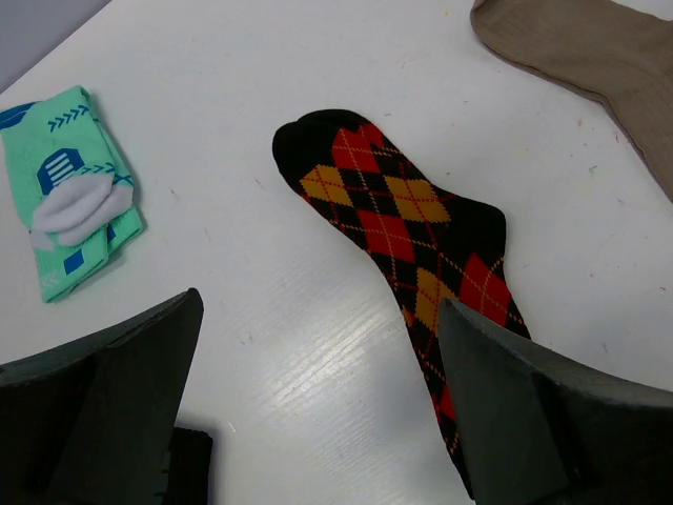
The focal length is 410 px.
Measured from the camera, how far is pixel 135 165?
407 millimetres

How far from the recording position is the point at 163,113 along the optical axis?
41.3 cm

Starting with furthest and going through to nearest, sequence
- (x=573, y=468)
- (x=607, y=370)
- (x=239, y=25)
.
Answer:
(x=239, y=25)
(x=607, y=370)
(x=573, y=468)

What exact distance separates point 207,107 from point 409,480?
36.7 cm

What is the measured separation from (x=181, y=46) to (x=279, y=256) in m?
0.260

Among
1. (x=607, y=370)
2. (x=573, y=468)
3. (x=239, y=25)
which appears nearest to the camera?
(x=573, y=468)

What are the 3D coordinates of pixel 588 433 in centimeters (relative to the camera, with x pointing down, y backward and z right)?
(2.6, -6.0, 3.8)

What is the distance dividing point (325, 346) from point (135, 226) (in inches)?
8.30

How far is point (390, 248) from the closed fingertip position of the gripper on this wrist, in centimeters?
17.4

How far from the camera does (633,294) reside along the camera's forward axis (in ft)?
0.904

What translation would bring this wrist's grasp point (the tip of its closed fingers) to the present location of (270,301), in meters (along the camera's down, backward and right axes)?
(0.020, -0.190, -0.047)

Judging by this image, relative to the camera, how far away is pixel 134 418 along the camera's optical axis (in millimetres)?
100

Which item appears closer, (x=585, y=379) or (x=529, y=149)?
(x=585, y=379)

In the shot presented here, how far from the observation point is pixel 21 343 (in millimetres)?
392

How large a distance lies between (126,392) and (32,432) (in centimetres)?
3.0

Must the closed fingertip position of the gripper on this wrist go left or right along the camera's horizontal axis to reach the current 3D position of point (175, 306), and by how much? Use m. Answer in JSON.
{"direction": "left", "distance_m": 0.043}

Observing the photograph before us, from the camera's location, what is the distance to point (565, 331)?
281 mm

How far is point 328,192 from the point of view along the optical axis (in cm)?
33.6

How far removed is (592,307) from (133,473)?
289mm

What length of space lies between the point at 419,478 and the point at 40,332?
0.366 metres

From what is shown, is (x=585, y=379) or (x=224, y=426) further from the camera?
(x=224, y=426)

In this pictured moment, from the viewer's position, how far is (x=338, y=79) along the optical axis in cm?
37.1

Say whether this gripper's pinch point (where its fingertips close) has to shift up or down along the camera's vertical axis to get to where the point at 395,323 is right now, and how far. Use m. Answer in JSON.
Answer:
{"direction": "down", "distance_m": 0.034}

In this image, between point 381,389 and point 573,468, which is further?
point 381,389

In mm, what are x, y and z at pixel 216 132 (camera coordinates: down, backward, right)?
(-118, -392, -113)

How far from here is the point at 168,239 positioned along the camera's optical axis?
14.87 inches

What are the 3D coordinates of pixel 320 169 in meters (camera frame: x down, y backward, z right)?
(-0.071, -0.341, -0.012)
